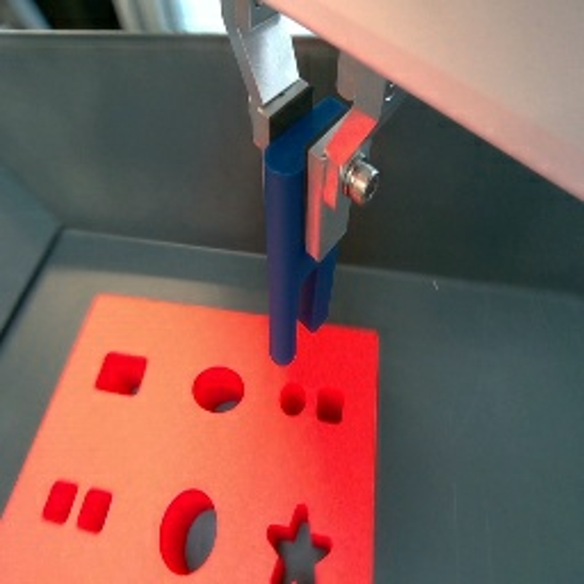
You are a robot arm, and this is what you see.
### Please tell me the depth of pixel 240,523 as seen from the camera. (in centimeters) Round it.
In camera coordinates, pixel 240,523 has a depth of 21 cm.

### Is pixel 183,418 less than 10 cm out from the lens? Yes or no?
No

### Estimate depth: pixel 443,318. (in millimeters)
The range from the camera to pixel 443,318 is 315 mm.

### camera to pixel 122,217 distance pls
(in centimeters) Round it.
Along the camera's viewing axis, pixel 122,217 is 37 cm out.

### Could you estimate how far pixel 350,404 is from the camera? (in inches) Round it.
Along the camera's viewing axis, pixel 350,404 is 9 in out.

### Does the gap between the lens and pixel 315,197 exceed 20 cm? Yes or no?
No

